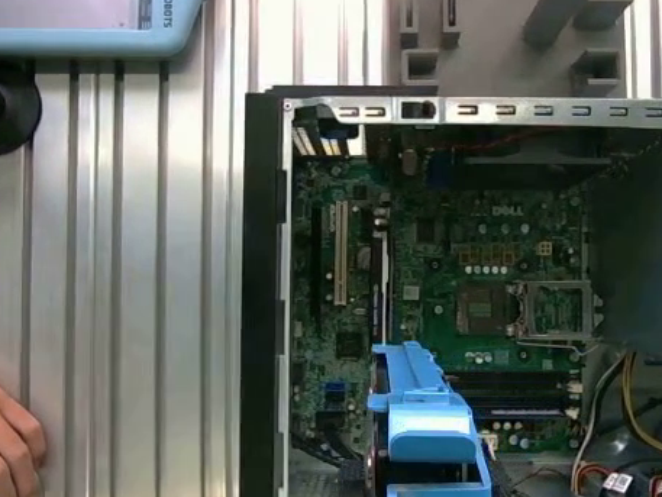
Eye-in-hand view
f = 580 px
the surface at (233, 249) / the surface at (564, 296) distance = 28.5 cm
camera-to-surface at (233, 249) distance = 51.3 cm
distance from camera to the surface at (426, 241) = 47.8 cm
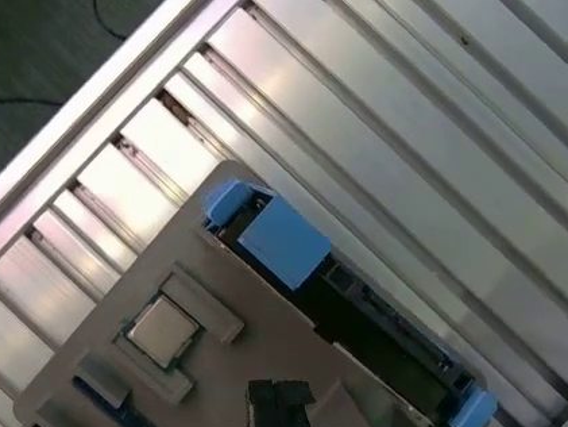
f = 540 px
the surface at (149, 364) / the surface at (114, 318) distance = 3.5 cm
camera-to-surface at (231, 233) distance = 18.0 cm
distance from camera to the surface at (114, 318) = 32.1 cm
